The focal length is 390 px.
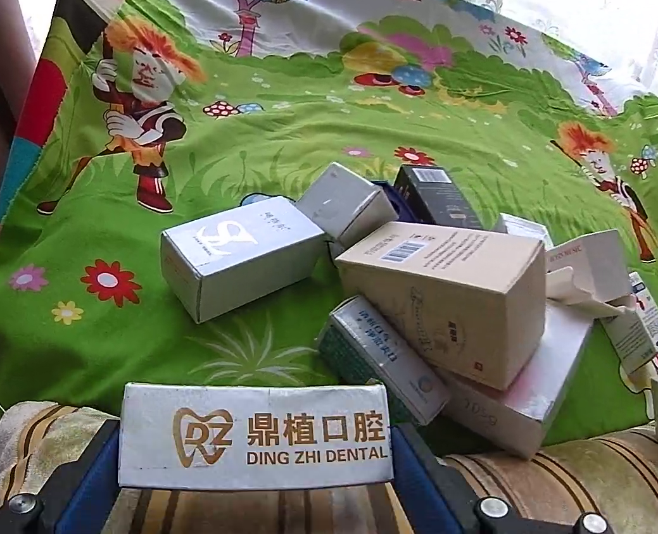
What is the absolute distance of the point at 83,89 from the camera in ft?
0.854

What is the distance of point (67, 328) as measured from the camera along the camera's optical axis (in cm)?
16.8

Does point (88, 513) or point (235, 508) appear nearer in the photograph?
point (88, 513)

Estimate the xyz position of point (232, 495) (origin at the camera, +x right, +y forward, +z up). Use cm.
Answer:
(-3.0, 11.2, -7.6)

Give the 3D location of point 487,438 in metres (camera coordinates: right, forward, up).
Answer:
(0.085, 0.176, -0.083)

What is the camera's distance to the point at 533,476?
0.466 feet

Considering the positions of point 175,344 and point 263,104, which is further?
point 263,104

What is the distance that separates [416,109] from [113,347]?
42.2 centimetres

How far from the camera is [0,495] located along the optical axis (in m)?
0.093

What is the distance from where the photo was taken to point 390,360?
0.179m

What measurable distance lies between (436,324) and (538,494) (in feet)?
0.296

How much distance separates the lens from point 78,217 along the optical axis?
0.209 m

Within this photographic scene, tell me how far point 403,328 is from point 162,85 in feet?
1.061

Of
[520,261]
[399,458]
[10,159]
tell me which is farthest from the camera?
[10,159]

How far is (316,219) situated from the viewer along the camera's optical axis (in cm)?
23.3

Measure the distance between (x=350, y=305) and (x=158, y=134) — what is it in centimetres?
25.2

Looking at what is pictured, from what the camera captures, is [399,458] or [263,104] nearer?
[399,458]

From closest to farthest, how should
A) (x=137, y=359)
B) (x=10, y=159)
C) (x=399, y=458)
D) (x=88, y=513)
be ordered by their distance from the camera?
1. (x=88, y=513)
2. (x=399, y=458)
3. (x=137, y=359)
4. (x=10, y=159)

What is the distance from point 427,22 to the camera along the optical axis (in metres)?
0.509

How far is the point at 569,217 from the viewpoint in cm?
35.1

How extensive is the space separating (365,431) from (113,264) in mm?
175

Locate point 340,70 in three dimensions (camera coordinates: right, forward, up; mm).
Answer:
(25, 466, 257)

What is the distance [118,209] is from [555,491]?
0.291 metres
